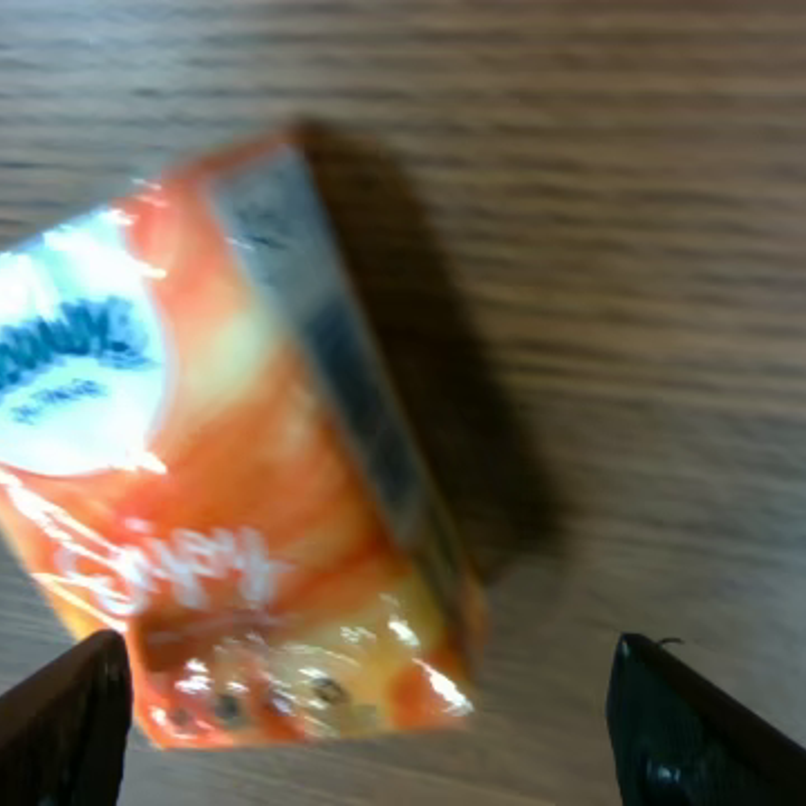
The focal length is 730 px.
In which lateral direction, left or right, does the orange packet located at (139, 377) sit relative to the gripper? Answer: That's left.
